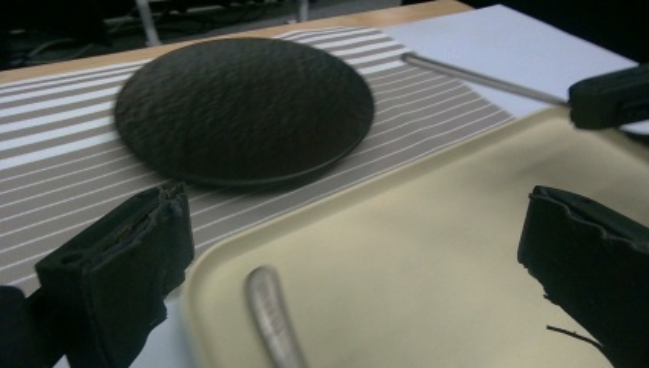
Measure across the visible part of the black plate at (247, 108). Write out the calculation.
Physical span ≈ 20.0 cm
Opposite edges: (114, 111), (374, 111)
Span in the image = 374 - 114 = 260 px
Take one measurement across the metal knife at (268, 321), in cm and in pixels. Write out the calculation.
Physical span ≈ 1.6 cm
Opposite edges: (257, 325), (288, 315)
Span in the image = sqrt((288 - 257)^2 + (325 - 315)^2) = 33 px
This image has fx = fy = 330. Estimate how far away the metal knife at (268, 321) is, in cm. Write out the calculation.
Depth = focal length * physical span / span in the image = 330 * 1.6 / 33 = 16.0 cm
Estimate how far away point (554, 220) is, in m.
0.08
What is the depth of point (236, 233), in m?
0.19
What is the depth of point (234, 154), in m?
0.24
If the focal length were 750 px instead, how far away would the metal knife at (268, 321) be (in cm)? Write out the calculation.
Depth = focal length * physical span / span in the image = 750 * 1.6 / 33 = 36.4 cm
